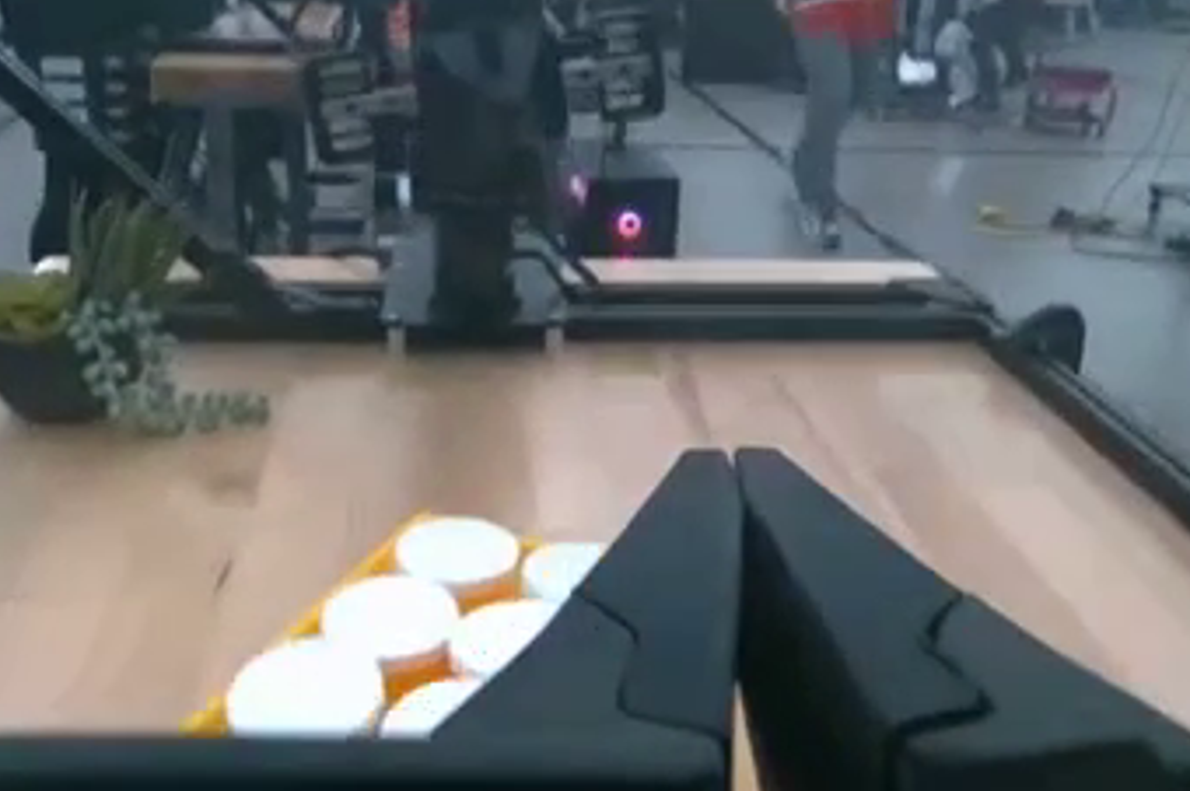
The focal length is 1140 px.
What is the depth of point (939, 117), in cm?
489.2
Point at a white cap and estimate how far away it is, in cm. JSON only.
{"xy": [306, 687], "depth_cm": 33.2}
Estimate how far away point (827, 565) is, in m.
0.080
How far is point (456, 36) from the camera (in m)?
0.631
